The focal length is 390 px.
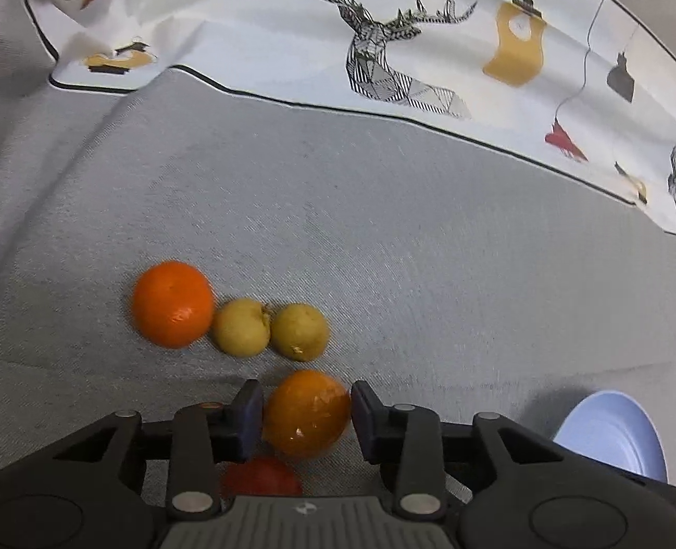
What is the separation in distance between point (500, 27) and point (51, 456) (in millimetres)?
476

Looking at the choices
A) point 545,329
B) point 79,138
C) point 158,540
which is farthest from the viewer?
point 545,329

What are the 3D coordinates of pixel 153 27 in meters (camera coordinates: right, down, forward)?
(-0.166, -0.237, 0.281)

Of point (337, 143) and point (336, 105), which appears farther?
point (336, 105)

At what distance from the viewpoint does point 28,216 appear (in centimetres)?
16.5

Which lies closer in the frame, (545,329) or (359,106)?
(545,329)

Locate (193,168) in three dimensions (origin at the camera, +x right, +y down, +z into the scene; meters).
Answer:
(-0.085, -0.064, 0.215)

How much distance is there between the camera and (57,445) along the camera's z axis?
6.4 cm

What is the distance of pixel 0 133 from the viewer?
0.16 metres

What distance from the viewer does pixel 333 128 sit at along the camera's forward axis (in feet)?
0.89

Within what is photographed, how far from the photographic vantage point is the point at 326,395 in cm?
14.5

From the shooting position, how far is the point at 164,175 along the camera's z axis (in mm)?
205

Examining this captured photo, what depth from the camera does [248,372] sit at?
0.578 ft

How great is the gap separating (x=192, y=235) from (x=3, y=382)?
0.418 ft

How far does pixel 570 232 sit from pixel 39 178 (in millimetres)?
419

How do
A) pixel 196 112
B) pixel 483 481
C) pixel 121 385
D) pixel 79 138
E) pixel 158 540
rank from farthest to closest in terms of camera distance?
pixel 196 112 → pixel 79 138 → pixel 121 385 → pixel 483 481 → pixel 158 540

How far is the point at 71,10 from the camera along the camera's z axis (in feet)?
0.57

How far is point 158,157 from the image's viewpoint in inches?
8.15

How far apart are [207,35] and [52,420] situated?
30.2 centimetres

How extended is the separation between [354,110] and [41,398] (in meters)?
0.29

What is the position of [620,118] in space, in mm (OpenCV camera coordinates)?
(393, -220, 398)

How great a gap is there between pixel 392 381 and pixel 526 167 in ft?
0.86

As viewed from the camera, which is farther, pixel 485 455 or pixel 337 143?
pixel 337 143
